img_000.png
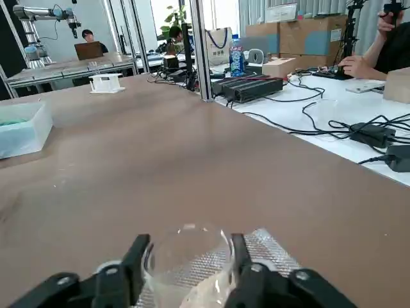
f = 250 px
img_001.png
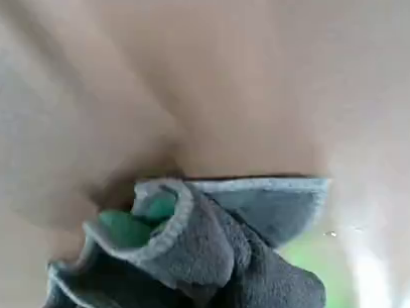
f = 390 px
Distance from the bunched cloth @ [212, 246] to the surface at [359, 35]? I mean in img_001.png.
Somewhere around 76mm.
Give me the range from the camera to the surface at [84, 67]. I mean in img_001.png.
107mm.
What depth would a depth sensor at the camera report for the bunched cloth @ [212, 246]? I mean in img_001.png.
Estimated at 124mm.
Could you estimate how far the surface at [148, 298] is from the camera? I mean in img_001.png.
Approximately 141mm.
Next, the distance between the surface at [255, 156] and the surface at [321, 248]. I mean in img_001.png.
About 106mm apart.
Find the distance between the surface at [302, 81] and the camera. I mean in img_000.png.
About 1236mm from the camera.
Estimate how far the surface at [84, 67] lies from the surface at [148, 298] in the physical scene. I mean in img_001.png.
Approximately 83mm.
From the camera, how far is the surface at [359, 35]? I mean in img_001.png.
Approximately 104mm.
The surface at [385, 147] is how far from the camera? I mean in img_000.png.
It's 580mm away.
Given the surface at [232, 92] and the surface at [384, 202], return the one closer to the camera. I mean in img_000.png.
It's the surface at [384, 202].
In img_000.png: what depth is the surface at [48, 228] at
I'd estimate 451mm.
